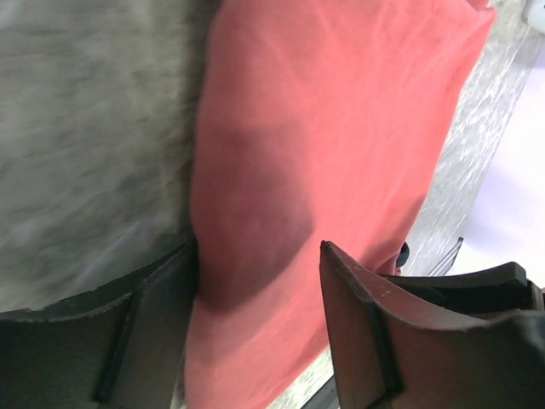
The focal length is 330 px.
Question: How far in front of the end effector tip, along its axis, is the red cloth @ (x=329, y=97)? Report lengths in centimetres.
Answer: Approximately 4.5 centimetres

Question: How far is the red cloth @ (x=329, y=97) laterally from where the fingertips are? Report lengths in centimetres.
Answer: 3.0 centimetres right

